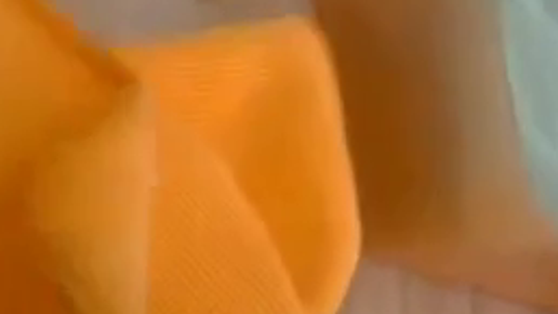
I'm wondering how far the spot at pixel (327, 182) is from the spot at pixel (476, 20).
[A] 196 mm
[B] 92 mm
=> B
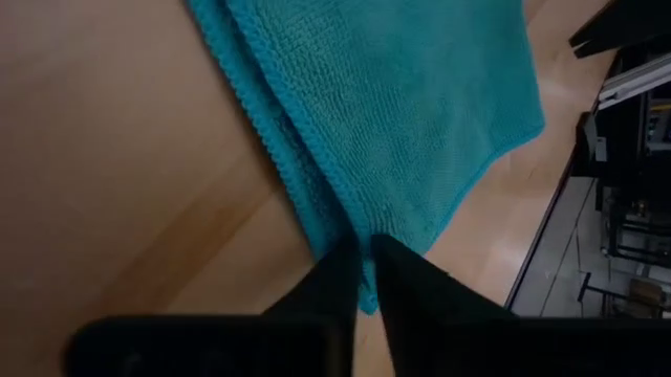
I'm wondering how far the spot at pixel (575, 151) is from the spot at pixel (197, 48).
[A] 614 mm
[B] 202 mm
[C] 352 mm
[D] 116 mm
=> C
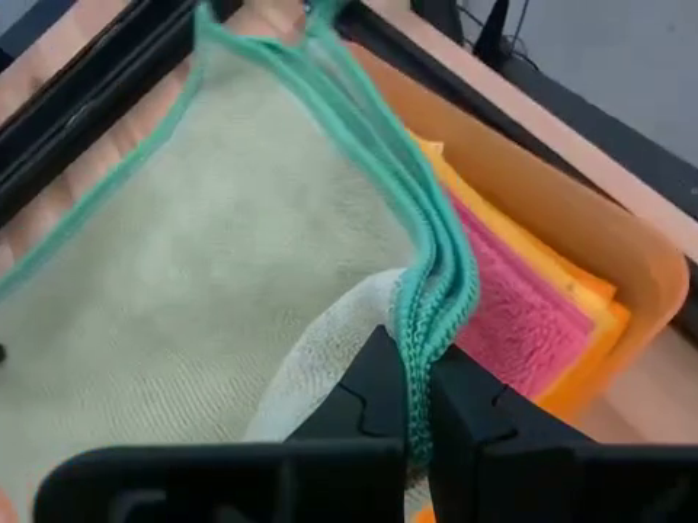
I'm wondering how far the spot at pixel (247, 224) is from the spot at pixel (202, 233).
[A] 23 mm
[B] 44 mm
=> A
